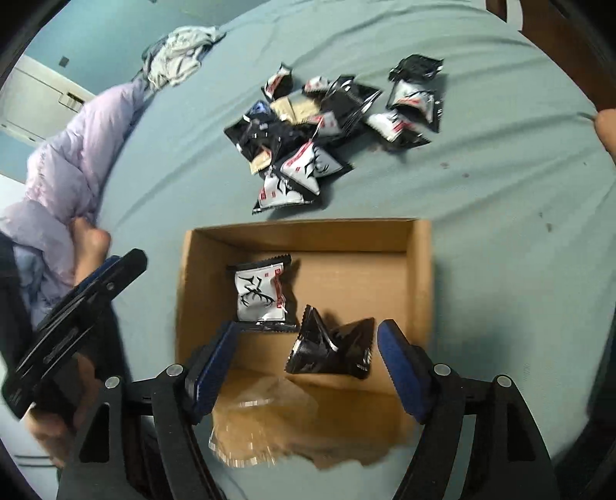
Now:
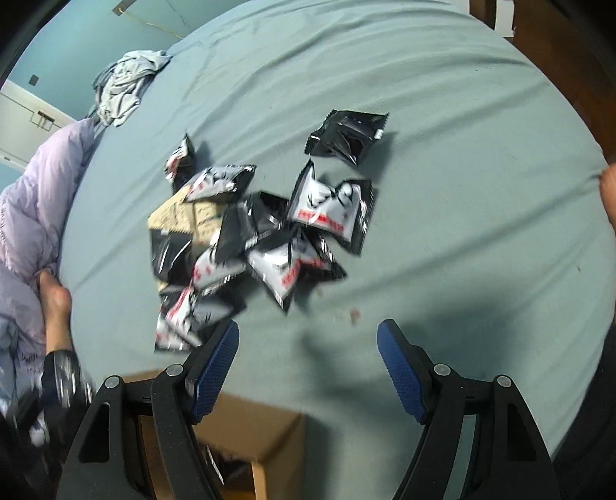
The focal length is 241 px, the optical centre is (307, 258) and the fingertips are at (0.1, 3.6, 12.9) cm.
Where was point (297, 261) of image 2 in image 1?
[401, 121]
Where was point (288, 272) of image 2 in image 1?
[397, 124]
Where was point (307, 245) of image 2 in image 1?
[403, 119]
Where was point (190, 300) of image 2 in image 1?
[314, 150]
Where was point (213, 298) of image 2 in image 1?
[328, 153]
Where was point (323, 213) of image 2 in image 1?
[415, 99]
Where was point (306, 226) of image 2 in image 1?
[404, 105]
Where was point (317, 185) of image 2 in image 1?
[406, 88]
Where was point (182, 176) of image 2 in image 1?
[282, 90]
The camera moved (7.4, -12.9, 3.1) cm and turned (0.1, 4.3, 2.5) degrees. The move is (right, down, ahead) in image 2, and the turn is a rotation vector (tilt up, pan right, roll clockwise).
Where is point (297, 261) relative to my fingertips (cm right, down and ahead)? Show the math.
In image 1: (401, 121)
Lens distortion: too large to triangulate
Estimated depth ≈ 16.1 cm
Right of the camera = (x - centre x) × depth / focal length = (297 - 307) × 16.1 / 241 = -0.7 cm
Down from the camera = (y - centre y) × depth / focal length = (261 - 258) × 16.1 / 241 = 0.2 cm
Offset = (right, down, depth) - fingertips = (-0.7, 0.2, 16.1) - (0.1, 3.6, 12.9) = (-0.8, -3.4, 3.2) cm
Is that point where the fingertips would close? no
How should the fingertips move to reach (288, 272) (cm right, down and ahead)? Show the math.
In image 1: (397, 124)
Lens distortion: too large to triangulate
Estimated depth ≈ 15.8 cm
Right of the camera = (x - centre x) × depth / focal length = (288 - 307) × 15.8 / 241 = -1.2 cm
Down from the camera = (y - centre y) × depth / focal length = (272 - 258) × 15.8 / 241 = 0.9 cm
Offset = (right, down, depth) - fingertips = (-1.2, 0.9, 15.8) - (0.1, 3.6, 12.9) = (-1.3, -2.7, 2.9) cm
Is that point where the fingertips would close? no
